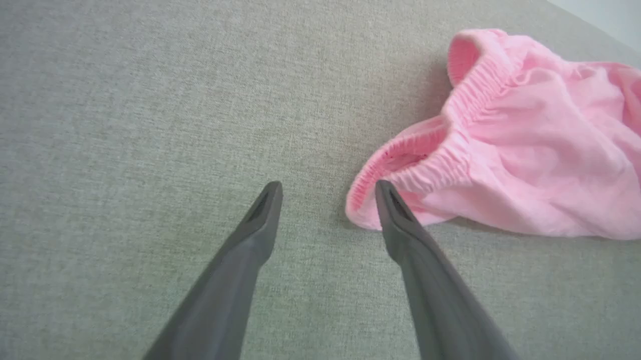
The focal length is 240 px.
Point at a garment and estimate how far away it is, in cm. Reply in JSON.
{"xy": [522, 161], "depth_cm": 12.4}
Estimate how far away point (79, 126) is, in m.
0.12
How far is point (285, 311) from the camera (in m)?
0.12
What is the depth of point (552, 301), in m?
0.15
